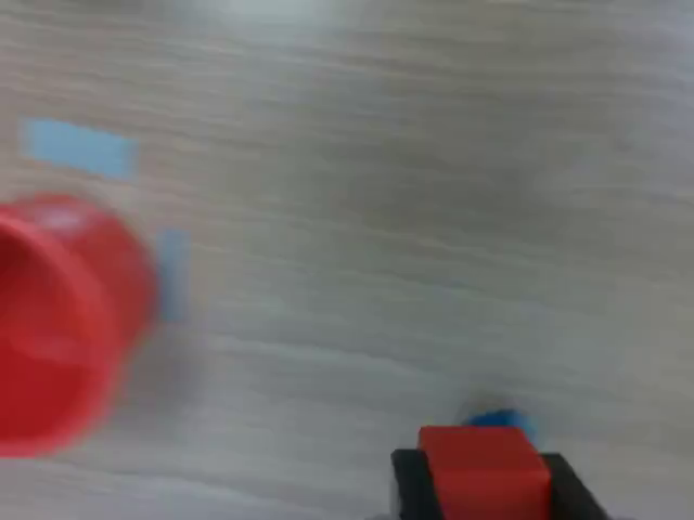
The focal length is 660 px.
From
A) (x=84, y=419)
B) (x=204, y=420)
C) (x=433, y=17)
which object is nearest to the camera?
(x=84, y=419)

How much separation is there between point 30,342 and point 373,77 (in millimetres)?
194

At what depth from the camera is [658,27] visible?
0.852ft

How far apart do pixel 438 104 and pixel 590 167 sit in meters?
0.068

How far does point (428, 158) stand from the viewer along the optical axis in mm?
278

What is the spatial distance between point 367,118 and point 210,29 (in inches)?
2.84

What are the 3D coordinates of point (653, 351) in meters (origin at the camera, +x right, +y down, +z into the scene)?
(0.135, 0.039, 0.294)

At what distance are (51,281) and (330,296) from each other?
12.4 cm

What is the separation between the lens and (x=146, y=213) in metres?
0.292

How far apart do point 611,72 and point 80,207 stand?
0.736 ft

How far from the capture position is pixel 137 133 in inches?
11.13

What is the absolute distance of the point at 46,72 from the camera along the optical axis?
0.278m

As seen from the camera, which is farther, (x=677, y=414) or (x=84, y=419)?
(x=677, y=414)

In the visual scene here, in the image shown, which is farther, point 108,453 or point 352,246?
point 108,453

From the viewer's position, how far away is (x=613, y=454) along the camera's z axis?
0.308 metres

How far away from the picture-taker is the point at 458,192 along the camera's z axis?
0.922 ft

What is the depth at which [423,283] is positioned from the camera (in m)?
0.292

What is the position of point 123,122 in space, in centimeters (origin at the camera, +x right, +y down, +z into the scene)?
(-9.4, -5.9, 28.2)

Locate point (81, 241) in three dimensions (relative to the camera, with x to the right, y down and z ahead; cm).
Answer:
(-10.0, -0.8, 25.4)

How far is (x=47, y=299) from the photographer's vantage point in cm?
30.0

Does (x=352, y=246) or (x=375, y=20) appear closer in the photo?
(x=375, y=20)

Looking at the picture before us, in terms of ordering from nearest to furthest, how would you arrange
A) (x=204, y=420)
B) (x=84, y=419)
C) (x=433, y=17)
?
(x=84, y=419) → (x=433, y=17) → (x=204, y=420)

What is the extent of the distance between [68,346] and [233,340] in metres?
0.074
